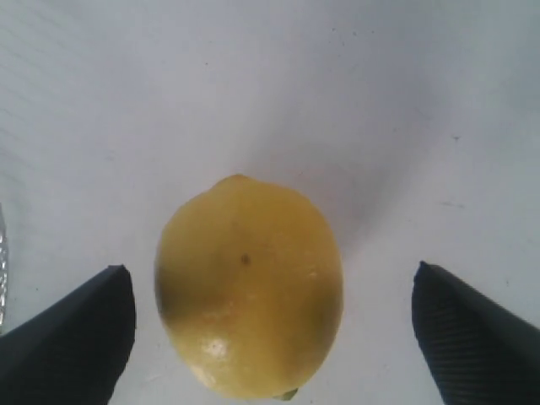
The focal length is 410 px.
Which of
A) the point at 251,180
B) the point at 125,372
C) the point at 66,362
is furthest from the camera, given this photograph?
the point at 125,372

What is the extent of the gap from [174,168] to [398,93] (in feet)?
0.302

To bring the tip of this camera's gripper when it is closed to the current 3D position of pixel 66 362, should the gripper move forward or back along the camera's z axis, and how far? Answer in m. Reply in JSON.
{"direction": "back", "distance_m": 0.036}

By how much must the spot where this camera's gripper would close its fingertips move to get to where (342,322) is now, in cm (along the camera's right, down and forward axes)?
(2.6, 2.0, 3.6)

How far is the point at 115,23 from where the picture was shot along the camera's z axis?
0.167m

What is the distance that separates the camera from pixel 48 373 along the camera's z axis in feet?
0.250

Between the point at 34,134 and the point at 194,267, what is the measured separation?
0.327ft

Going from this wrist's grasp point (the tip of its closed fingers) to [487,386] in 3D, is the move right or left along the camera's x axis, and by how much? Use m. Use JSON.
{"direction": "right", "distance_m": 0.042}

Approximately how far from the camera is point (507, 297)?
0.156m

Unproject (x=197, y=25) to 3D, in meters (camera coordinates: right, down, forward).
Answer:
(-0.028, -0.062, 0.165)

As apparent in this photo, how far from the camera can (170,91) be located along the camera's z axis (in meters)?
0.162

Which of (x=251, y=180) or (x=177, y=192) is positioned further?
(x=177, y=192)

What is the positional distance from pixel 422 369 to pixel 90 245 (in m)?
0.131

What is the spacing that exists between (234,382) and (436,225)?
0.312 ft

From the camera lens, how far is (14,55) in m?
0.168

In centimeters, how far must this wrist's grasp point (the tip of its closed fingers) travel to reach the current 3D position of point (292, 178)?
5.3

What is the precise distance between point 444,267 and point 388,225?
25 millimetres

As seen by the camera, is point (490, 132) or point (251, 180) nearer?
point (251, 180)

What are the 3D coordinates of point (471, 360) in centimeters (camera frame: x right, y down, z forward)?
(4.3, 3.8, 9.0)

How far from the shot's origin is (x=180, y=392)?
14.8cm

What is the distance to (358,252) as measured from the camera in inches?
6.21

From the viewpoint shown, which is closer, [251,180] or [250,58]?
[251,180]

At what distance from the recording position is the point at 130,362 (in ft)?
0.495

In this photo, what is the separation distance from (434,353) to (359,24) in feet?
0.401

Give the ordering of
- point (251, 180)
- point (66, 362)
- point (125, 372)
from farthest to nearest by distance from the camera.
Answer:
point (125, 372) → point (251, 180) → point (66, 362)

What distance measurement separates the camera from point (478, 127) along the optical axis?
162mm

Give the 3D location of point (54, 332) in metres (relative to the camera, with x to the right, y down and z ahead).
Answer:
(-0.041, 0.029, 0.081)
